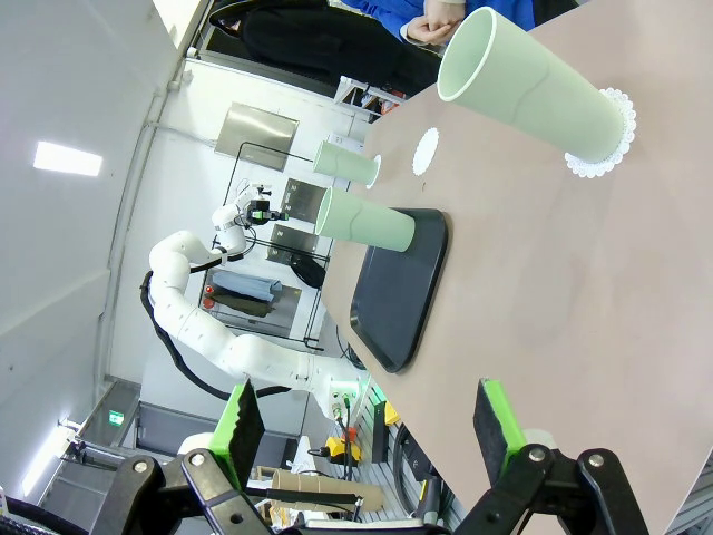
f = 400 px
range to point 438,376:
50.5 cm
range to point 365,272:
86.9 cm
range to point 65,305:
278.7 cm
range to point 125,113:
290.7 cm
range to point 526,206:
41.5 cm
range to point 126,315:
402.9 cm
